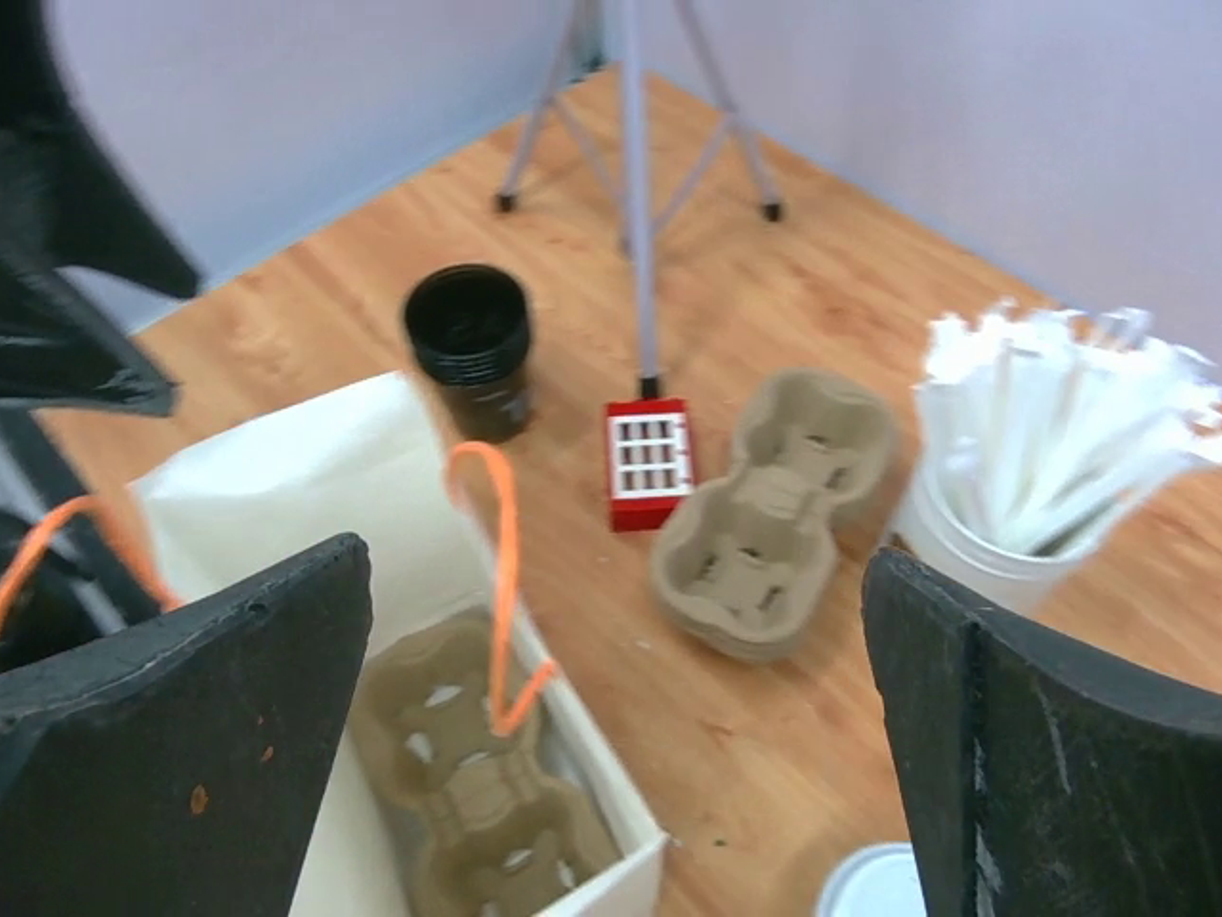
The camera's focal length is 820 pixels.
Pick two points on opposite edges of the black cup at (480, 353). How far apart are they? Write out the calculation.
True size ≈ 7.5 cm
Endpoints: (415, 353), (527, 353)
Size in pixels = 527 − 415 = 112 px
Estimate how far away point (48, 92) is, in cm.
29.1
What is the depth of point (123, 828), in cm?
8.0
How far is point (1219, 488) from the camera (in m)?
0.628
